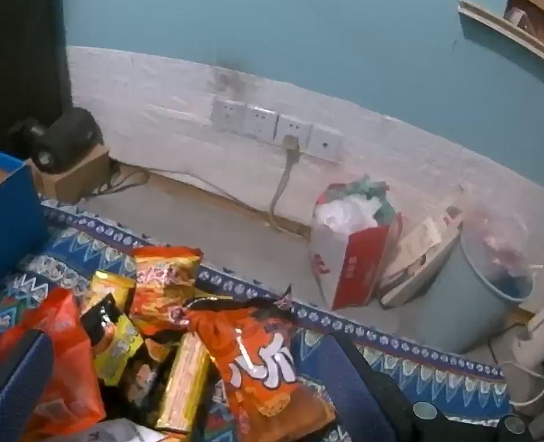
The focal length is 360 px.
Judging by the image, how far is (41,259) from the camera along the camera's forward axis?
35.3cm

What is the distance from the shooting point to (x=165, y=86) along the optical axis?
89.3 cm

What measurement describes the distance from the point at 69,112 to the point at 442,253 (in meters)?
1.12

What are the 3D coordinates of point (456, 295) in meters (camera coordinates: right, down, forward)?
(0.438, 0.161, 0.746)

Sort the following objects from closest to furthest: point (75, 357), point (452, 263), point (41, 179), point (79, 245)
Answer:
point (75, 357)
point (79, 245)
point (452, 263)
point (41, 179)

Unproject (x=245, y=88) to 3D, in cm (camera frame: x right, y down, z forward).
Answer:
(-5.5, -32.4, 84.5)

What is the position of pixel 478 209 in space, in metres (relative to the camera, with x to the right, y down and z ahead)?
(0.477, -0.031, 0.724)

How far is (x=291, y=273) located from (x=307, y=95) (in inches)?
17.68

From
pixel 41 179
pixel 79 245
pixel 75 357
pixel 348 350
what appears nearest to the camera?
pixel 348 350

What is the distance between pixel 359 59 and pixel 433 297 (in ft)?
1.92

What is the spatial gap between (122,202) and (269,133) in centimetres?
48.5

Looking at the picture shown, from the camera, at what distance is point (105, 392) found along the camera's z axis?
257mm

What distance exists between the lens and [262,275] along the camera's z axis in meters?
0.92

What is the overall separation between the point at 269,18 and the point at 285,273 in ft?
2.06

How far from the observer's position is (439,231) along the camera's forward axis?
80.3cm

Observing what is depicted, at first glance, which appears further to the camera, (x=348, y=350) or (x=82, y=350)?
(x=82, y=350)

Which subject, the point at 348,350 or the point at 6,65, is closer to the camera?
the point at 348,350

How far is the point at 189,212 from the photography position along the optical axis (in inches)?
40.74

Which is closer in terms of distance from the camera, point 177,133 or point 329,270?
point 329,270

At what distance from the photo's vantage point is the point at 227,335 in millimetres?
282

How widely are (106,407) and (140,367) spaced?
0.05 metres

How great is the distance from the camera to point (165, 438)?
21.8cm

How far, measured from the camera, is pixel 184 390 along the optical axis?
0.28m
